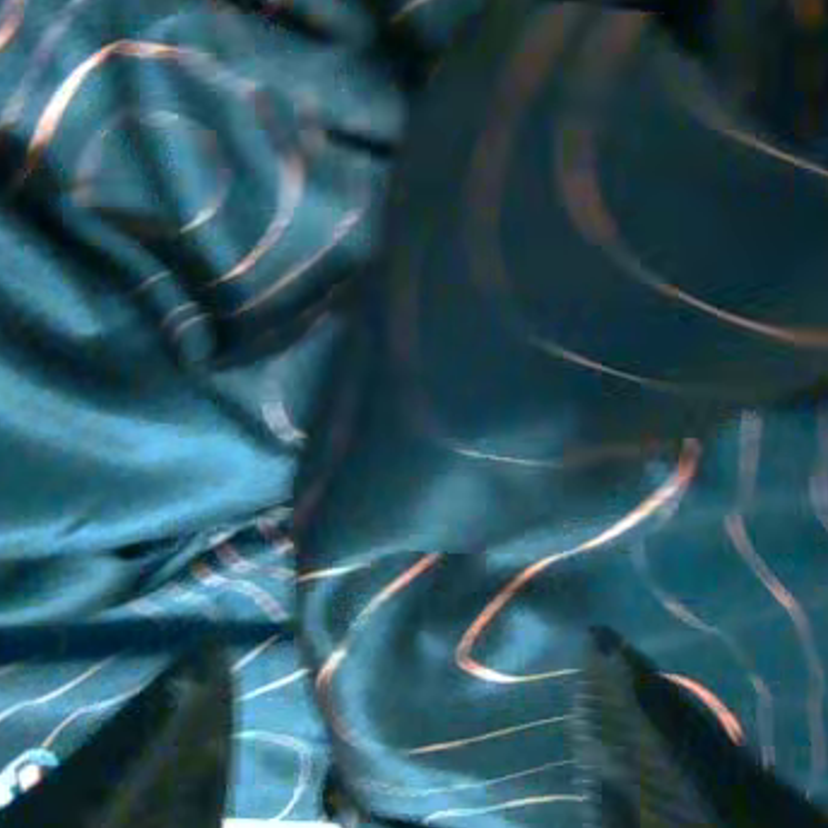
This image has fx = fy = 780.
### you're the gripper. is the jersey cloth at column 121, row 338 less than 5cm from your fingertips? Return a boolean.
False

